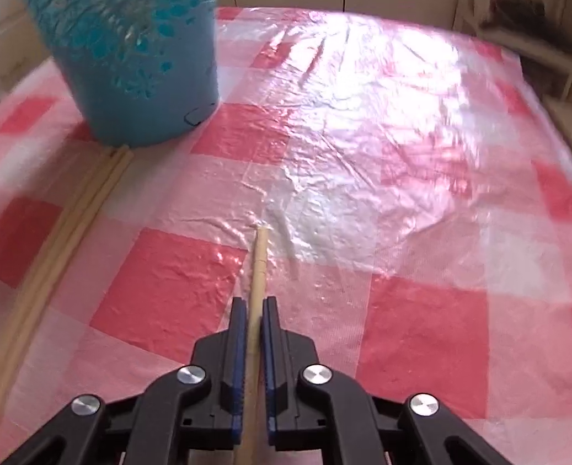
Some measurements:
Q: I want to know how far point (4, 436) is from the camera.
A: 8.6 cm
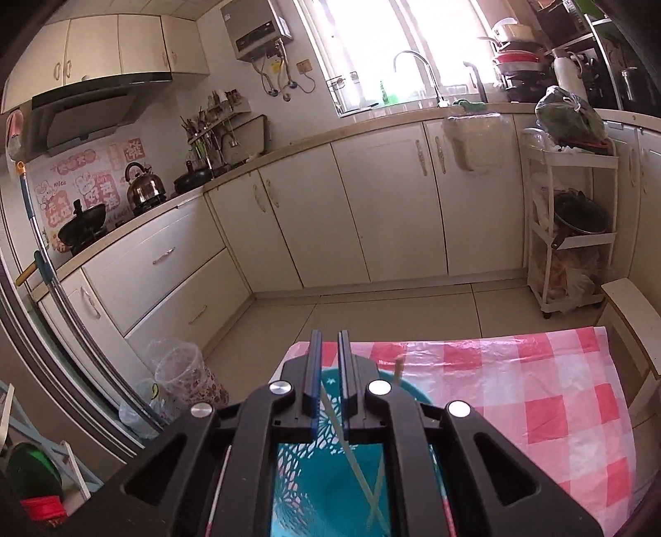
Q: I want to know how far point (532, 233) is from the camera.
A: 75.7 cm
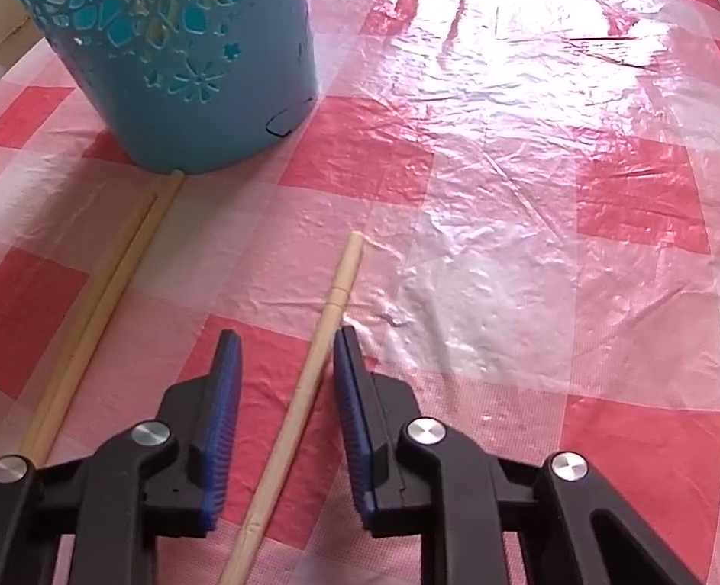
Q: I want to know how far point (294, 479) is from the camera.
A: 11.7 cm
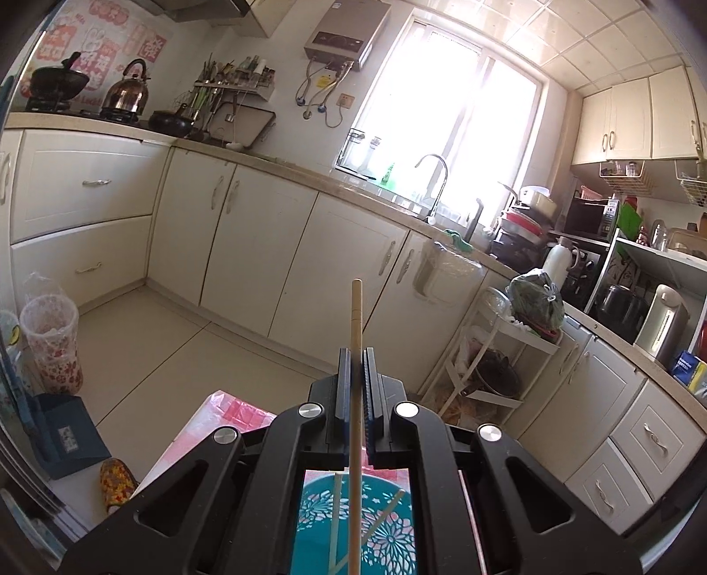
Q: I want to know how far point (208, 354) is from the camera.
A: 100.4 cm
